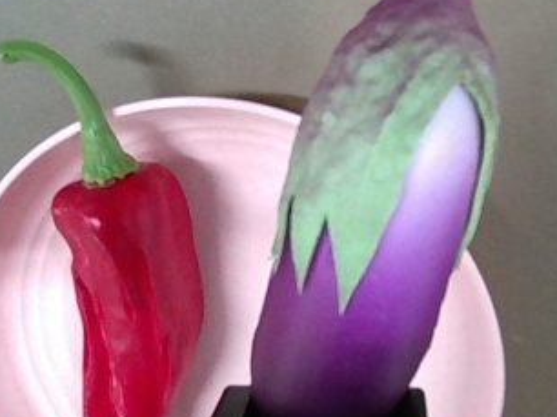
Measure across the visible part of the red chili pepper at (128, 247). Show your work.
True span ~ 4.1 cm
Edge pixels: (71, 261), (191, 233)
Span in pixels = sqrt((191 - 71)**2 + (261 - 233)**2) = 123 px
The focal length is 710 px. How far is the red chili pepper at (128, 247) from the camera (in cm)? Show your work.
Distance = focal length * true span / span in pixels = 710 * 4.1 / 123 = 23.7 cm
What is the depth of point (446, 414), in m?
0.258
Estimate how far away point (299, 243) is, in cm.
11.9
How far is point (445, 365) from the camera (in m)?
0.254
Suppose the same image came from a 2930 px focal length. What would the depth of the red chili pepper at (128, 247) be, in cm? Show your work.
Distance = focal length * true span / span in pixels = 2930 * 4.1 / 123 = 97.7 cm
